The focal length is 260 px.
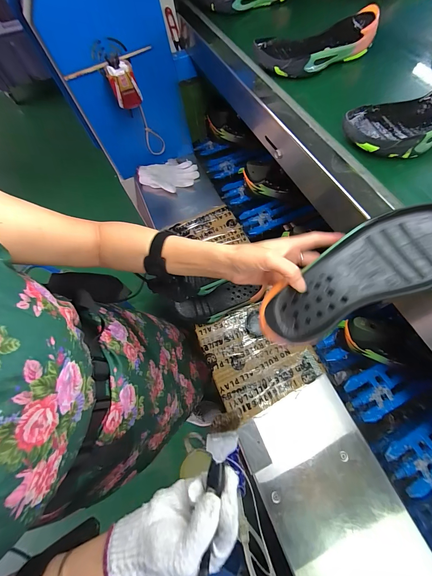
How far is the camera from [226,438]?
29.6 centimetres

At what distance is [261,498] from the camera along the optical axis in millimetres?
548

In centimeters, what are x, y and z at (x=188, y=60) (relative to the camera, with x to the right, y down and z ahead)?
(-7.4, -63.5, 66.9)

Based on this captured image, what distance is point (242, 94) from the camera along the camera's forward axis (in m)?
0.638

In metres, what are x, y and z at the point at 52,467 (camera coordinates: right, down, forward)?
(-0.138, 0.150, 0.249)

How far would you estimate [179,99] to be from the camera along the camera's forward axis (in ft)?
2.566

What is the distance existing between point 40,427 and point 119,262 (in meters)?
0.228

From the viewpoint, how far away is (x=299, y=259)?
0.349m

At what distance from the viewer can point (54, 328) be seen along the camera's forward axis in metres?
0.256

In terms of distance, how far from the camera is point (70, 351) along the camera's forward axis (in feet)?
0.879

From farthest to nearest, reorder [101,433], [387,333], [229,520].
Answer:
1. [387,333]
2. [101,433]
3. [229,520]

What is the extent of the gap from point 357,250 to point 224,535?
13.30 inches

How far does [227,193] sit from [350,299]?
682 mm

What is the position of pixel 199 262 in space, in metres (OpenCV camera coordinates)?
(-0.020, -0.037, 0.354)

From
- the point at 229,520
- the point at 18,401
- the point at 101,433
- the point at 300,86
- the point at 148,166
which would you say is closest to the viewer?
the point at 18,401

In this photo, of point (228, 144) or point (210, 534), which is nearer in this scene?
point (210, 534)

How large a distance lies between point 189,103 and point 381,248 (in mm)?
809

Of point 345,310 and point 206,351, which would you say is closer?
point 345,310

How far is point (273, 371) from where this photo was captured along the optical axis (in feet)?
2.029

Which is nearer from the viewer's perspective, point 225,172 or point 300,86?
point 300,86

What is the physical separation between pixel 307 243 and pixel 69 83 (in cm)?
74.0

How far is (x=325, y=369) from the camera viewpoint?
612 mm

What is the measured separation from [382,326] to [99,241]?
1.820 ft
